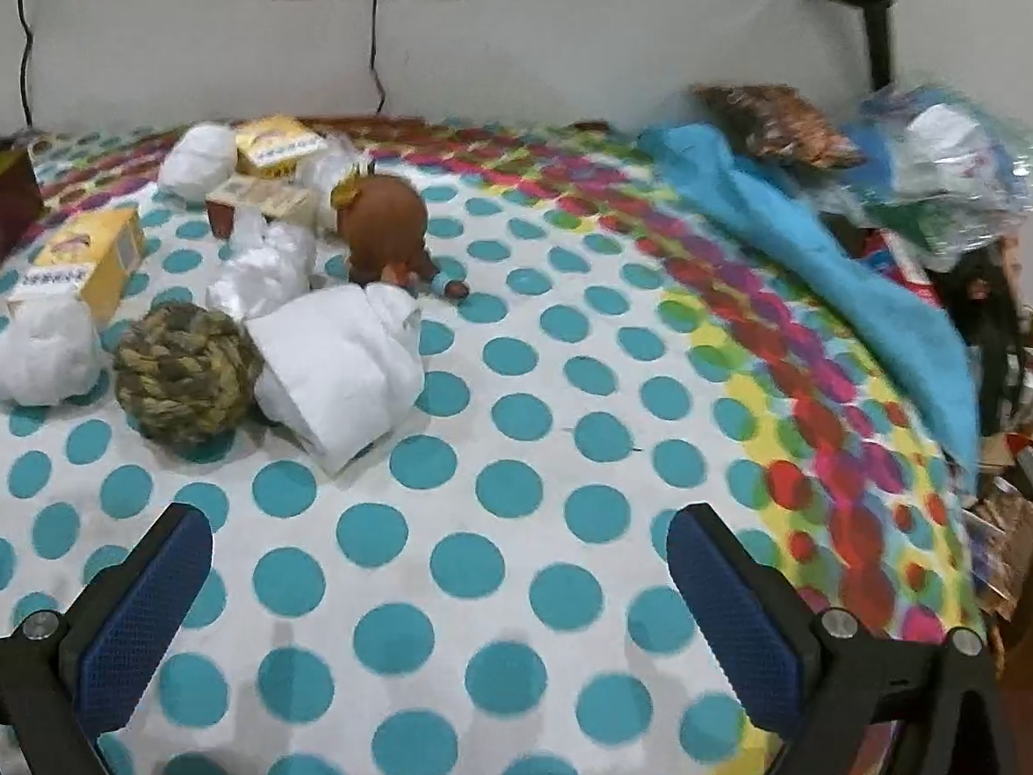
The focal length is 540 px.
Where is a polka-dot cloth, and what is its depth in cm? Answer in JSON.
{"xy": [438, 669], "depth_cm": 14.2}
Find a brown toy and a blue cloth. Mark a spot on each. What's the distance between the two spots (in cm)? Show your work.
Brown toy: pixel (379, 208), depth ≈ 23.1 cm
Blue cloth: pixel (687, 161), depth ≈ 37.0 cm
Offset across the image ≈ 23.4 cm
Depth offset = 37.0 − 23.1 = 13.9 cm
Distance = √(offset across the image² + depth offset²) = √(23.4² + 13.9²) = 27.2 cm
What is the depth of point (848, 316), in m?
0.26
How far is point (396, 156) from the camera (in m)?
0.39
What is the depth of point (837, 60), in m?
0.37
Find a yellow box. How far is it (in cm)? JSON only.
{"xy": [91, 252], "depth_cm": 24.1}
